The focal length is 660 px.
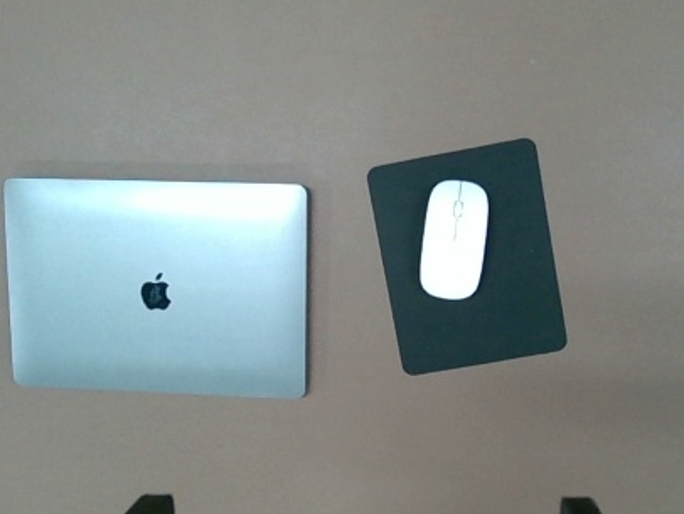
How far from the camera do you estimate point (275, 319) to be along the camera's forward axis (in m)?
0.649

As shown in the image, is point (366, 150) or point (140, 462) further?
point (140, 462)

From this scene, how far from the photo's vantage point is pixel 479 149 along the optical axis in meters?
0.616

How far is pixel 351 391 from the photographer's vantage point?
65.3 cm

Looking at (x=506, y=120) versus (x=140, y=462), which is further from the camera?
(x=140, y=462)

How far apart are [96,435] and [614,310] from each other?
54.0 cm

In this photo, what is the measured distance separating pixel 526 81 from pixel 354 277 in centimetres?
24.8

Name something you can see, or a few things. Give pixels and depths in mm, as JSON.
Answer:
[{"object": "mouse", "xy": [455, 236], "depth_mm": 601}, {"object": "closed silver laptop", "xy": [159, 287], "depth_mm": 664}]

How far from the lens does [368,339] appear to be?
646mm

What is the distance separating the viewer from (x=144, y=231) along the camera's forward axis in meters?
0.662

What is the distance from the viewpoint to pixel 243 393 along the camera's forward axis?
2.173 ft

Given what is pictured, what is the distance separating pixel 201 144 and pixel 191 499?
1.193 feet

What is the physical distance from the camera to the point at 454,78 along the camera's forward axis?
2.019ft

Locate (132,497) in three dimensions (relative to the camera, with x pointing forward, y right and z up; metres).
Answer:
(0.695, -0.218, -0.252)

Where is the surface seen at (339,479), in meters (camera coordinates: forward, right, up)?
(0.662, -0.002, -0.227)

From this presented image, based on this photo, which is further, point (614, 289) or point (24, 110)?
point (24, 110)

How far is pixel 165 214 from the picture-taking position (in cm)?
65.7

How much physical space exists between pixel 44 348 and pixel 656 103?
0.648 m
